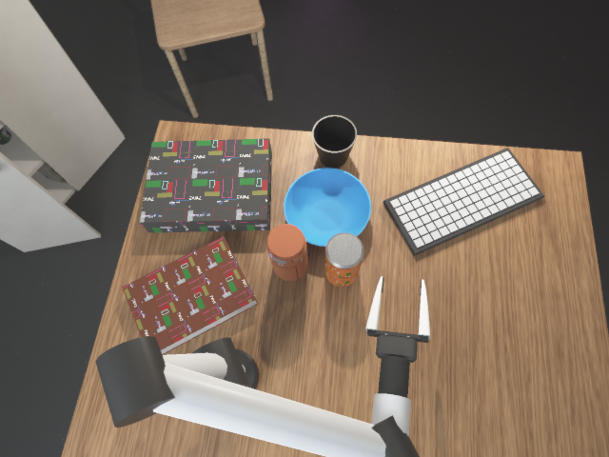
[request] Can you measure the box @ 208,186 to the can @ 343,259? Answer in cm. A rough figure will do. Tell me briefly.
[reply] Around 33 centimetres.
[request] What is the distance between the camera and the box @ 208,186? Answer in cm. A rough figure will do. Tell me briefly.
[reply] Its depth is about 89 centimetres.
[request] How long would a straight line from the spot at 448,131 to the cup @ 334,140 be? Answer in cm. A rough figure will do. Tell me briefly.
[reply] About 130 centimetres, straight-line.
[request] Quick one: depth of the cup @ 334,140? Answer in cm. A rough figure will do. Tell me briefly.
[reply] 97 centimetres.
